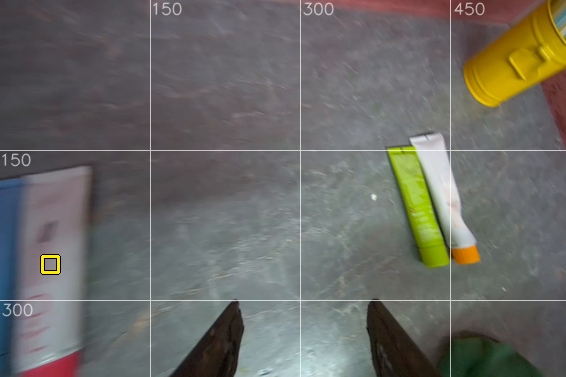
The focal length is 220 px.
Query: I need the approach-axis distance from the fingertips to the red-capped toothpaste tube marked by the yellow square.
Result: 0.062 m
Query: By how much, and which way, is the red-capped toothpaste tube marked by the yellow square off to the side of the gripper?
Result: left by 0.198 m
